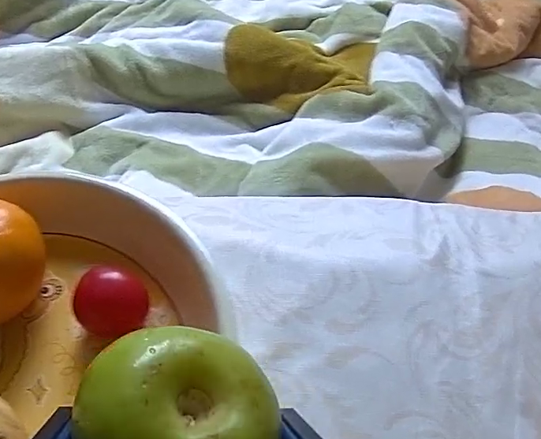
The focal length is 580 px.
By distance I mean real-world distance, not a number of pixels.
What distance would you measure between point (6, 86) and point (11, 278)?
1.504ft

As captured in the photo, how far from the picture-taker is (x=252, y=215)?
304mm

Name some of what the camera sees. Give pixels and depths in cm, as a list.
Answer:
- cream bowl (213, 285): 22.6 cm
- rumpled flowered quilt (87, 56): 62.7 cm
- pale cloth (440, 309): 26.1 cm
- green apple (177, 426): 10.7 cm

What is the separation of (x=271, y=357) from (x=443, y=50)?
20.72 inches

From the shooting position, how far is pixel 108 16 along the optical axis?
72.2 centimetres

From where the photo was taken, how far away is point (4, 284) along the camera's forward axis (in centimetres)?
22.1

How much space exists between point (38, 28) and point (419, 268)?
2.130 feet

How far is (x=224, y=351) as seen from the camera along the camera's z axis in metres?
0.120

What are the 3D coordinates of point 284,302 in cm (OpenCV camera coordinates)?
(0.6, 3.7, 26.1)

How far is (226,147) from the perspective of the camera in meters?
0.592

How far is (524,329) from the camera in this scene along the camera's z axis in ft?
0.838

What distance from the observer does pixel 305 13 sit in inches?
30.46

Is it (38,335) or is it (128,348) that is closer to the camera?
(128,348)

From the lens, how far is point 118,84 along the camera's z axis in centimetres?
62.8

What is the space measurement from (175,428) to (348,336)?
6.07 inches

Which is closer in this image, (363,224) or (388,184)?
(363,224)

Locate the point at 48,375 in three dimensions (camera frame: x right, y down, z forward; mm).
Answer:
(-91, 65, 226)

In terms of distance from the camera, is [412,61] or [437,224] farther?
[412,61]
